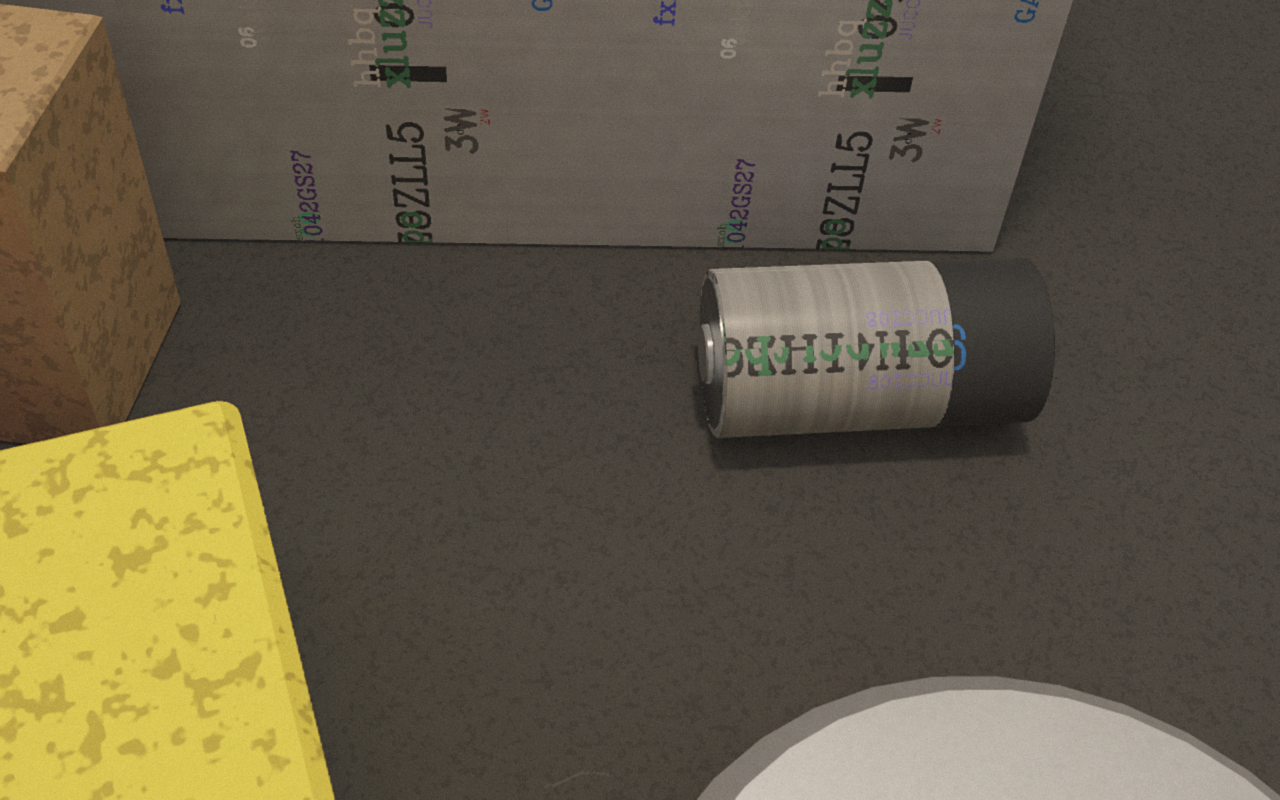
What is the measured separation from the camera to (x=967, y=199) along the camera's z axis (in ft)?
0.825

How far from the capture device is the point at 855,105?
0.772ft

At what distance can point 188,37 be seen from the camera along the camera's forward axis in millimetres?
222

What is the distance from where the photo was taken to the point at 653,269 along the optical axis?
0.837 ft

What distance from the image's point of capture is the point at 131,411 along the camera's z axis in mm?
229

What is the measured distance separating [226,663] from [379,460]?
0.069 m

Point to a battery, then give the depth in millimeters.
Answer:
[874, 346], 214 millimeters

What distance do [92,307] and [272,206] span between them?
1.82 inches

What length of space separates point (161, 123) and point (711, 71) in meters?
0.088

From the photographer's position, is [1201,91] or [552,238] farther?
[1201,91]

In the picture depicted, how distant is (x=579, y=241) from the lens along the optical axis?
25.6 cm

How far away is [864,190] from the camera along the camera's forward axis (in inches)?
9.81

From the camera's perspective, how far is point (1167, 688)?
0.206 m

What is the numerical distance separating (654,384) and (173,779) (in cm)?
10.9

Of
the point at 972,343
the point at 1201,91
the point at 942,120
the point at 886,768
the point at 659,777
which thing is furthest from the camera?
the point at 1201,91

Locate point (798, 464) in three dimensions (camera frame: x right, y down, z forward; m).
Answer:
(0.025, 0.010, 0.228)

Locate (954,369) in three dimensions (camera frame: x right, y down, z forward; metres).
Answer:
(0.047, -0.005, 0.216)

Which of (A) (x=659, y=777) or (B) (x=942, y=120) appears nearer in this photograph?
(A) (x=659, y=777)
